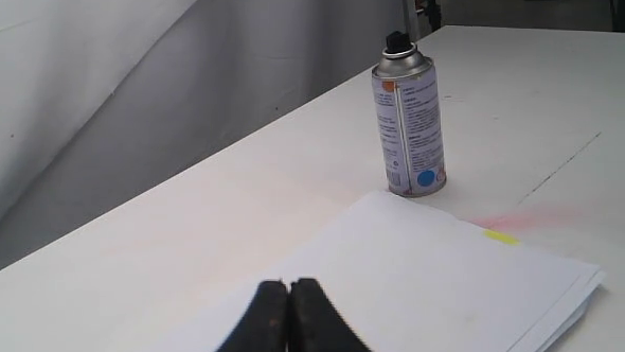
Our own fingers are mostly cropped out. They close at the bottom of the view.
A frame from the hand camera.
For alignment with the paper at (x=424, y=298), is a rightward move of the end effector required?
yes
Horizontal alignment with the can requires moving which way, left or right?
That's right.
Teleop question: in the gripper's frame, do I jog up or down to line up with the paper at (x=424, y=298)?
Shift down.
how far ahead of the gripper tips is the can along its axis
Approximately 38.7 cm.
